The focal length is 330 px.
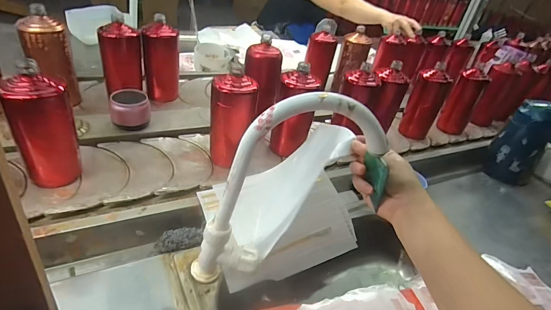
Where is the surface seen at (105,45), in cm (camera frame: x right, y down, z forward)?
(-34.2, -22.0, 65.8)

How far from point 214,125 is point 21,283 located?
41.5cm

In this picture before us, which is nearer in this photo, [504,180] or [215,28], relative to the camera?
[504,180]

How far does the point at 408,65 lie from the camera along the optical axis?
107.3cm

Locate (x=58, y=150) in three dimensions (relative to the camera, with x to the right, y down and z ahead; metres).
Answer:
(-0.328, -0.007, 0.495)

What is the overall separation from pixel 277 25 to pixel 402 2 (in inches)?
29.60

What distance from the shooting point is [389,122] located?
75.9cm

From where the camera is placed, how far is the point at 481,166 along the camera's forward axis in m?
0.821

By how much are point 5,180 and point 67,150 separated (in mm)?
380

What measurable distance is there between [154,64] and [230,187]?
477 millimetres

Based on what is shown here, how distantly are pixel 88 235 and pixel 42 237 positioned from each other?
0.055 meters

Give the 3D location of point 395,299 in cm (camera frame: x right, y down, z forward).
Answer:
(17.4, 20.9, 47.6)

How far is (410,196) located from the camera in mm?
408

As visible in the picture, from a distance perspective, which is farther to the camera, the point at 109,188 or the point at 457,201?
the point at 457,201

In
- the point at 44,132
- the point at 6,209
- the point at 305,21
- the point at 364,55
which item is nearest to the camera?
the point at 6,209

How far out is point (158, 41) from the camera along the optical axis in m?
0.712

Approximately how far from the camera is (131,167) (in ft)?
1.944

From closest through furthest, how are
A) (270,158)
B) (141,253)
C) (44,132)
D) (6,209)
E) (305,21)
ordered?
(6,209)
(44,132)
(141,253)
(270,158)
(305,21)

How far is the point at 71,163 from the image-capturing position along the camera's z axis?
1.724 feet

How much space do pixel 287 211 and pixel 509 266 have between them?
417 millimetres

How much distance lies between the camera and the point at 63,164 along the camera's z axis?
0.514m

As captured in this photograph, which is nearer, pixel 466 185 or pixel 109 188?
pixel 109 188

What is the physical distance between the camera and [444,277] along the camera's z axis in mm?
337
